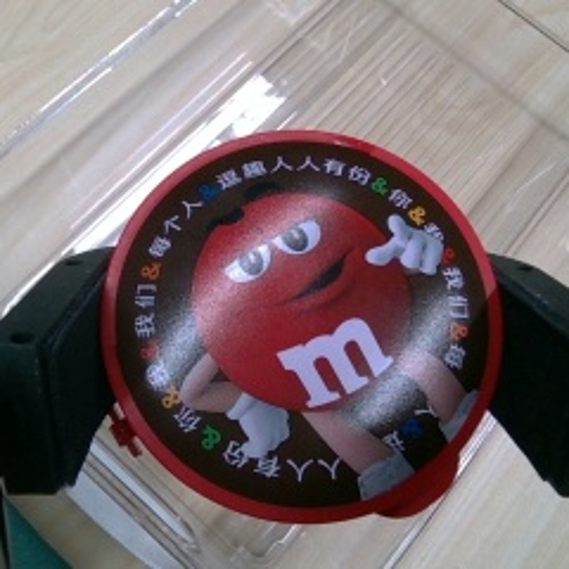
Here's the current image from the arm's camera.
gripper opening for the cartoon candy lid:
2.4 inches
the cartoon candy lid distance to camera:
3.1 inches
